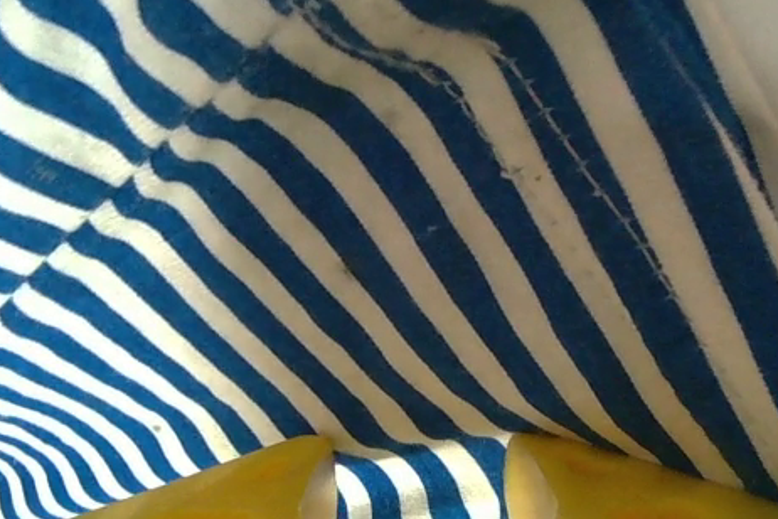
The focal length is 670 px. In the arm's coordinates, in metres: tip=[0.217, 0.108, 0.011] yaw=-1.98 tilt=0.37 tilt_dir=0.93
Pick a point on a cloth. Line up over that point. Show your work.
Cloth: pixel (351, 127)
Where the gripper would land: (431, 459)
Offset right in the image: about -0.008 m
Offset up in the image: about 0.049 m
Image right, in the arm's axes = (cos(yaw), sin(yaw)) = (cos(-1.98), sin(-1.98)) = (-0.398, -0.917)
Image up, in the arm's axes = (-sin(yaw), cos(yaw)) = (0.917, -0.398)
Move = offset right * image right + offset up * image up = -0.008 * (-0.398, -0.917) + 0.049 * (0.917, -0.398) = (0.048, -0.012) m
Goal = tip + move = (0.217, 0.108) + (0.048, -0.012) = (0.265, 0.096) m
Distance to move = sqrt(0.048^2 + (-0.012)^2) = 0.049 m
Already lined up (within 0.02 m)? 0.049 >= 0.02, so no
